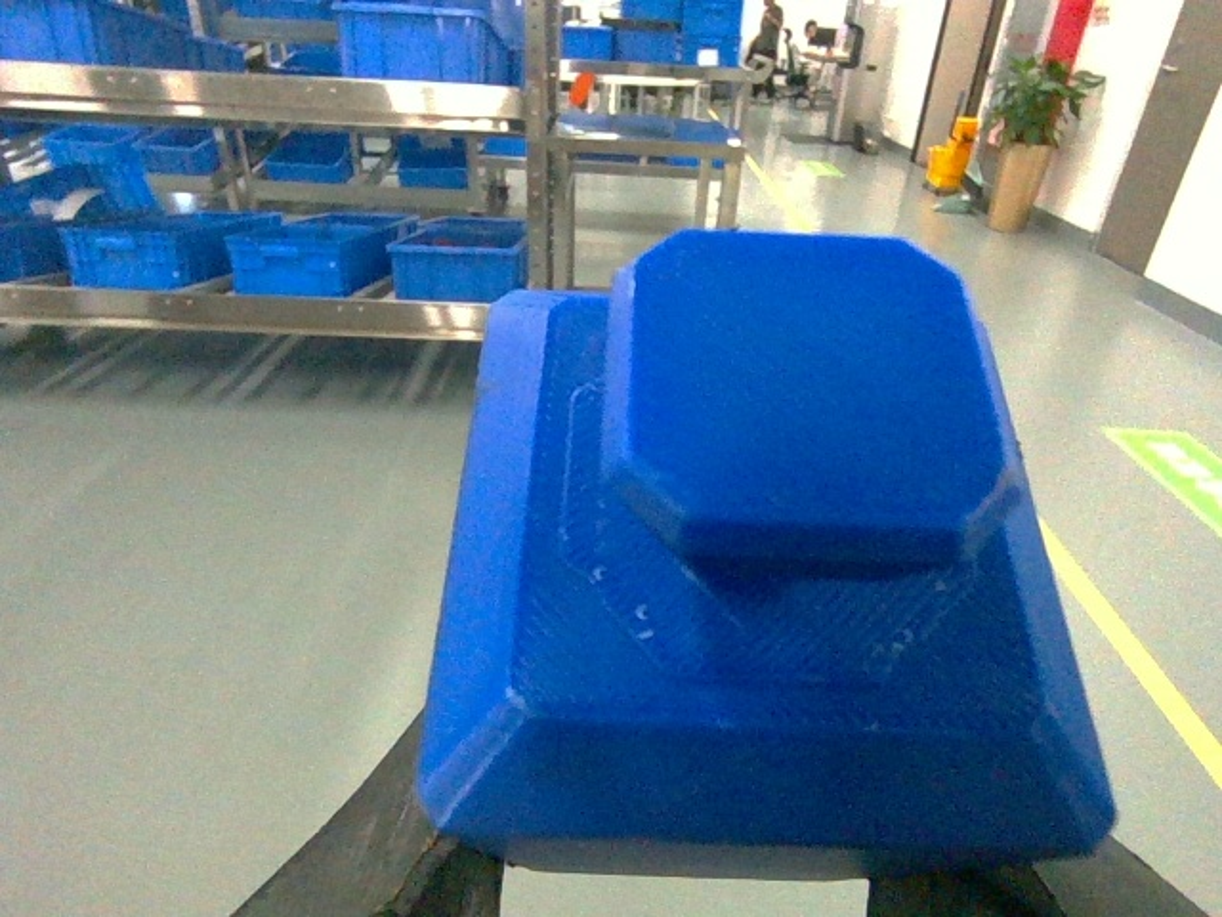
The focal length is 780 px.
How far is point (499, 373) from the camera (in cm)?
7.0
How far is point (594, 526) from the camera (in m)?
0.062
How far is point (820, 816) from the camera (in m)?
0.062
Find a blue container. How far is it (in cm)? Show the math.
Pixel: (434, 272)
Edge pixels: (392, 259), (526, 259)
Size in the image = 526 − 392 = 134 px
Physical size ≈ 36.0 cm
Distance = focal length × physical size / size in the image = 780 × 36.0 / 134 = 209.6 cm
